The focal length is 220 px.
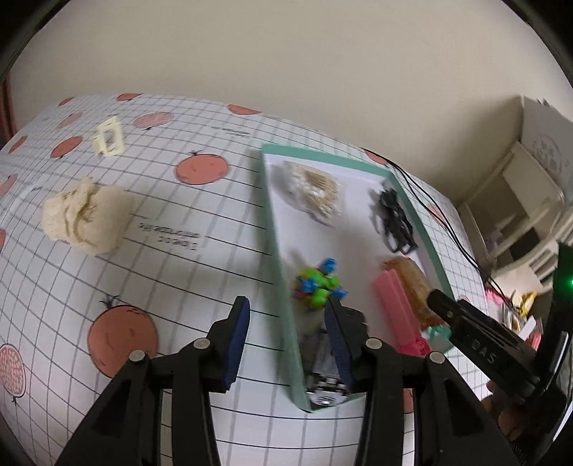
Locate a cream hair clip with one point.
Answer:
(107,138)

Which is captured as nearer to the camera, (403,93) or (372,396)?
(372,396)

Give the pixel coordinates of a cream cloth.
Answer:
[85,218]

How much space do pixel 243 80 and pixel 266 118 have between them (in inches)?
4.25

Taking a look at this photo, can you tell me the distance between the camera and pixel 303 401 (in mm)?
126

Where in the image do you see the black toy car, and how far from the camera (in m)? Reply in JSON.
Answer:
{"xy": [322, 362], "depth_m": 0.132}

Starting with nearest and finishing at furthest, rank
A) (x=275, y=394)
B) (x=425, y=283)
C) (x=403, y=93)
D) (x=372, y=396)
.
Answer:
(x=372, y=396)
(x=275, y=394)
(x=425, y=283)
(x=403, y=93)

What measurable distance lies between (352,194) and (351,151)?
142 mm

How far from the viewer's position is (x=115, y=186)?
166 millimetres

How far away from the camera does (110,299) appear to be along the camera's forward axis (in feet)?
0.459

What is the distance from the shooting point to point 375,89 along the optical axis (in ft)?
1.093

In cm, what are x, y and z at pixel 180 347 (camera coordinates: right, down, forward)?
(-8.1, 7.7, 14.3)

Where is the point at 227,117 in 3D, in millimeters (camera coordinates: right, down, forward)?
(-102, -228, 331)

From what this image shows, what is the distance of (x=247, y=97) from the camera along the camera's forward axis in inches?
14.62

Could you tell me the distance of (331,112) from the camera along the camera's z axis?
1.275ft

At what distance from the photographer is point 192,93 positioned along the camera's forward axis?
13.92 inches

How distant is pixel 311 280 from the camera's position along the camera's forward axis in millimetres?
161

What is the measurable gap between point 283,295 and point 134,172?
9.15 inches

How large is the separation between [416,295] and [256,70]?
0.463 m

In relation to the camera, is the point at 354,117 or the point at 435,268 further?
the point at 354,117
